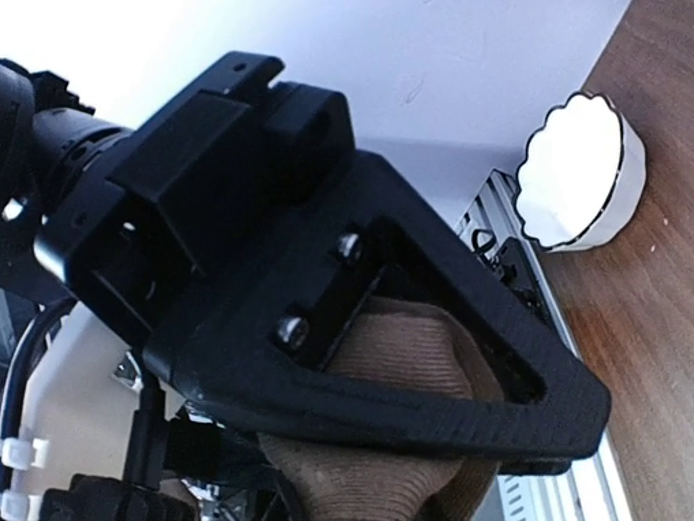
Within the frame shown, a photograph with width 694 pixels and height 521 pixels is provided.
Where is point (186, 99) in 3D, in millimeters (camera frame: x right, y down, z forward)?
(-32, -32, 84)

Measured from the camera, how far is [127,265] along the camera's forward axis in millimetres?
77

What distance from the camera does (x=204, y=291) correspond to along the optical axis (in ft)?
0.280

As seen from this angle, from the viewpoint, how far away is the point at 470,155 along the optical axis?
0.548 metres

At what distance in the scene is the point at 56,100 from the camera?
0.534ft

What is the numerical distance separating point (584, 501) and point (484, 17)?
1.511 ft

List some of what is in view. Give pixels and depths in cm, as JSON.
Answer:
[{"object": "tan sock", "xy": [383, 495], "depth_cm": 7.3}, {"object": "white fluted bowl", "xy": [584, 174], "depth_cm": 35.4}]

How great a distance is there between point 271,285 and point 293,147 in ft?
0.088

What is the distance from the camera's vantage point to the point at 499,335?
0.287 ft

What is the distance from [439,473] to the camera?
81 mm

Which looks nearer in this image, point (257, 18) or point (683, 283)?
point (683, 283)

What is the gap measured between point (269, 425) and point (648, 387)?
0.290 m

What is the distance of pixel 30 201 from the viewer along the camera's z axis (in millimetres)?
120

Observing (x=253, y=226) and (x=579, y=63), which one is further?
(x=579, y=63)

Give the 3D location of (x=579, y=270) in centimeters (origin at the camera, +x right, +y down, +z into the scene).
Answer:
(20.0, 0.9, 36.4)

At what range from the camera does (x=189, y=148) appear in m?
0.078

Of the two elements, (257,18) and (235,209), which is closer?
(235,209)

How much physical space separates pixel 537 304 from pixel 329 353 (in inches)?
13.69
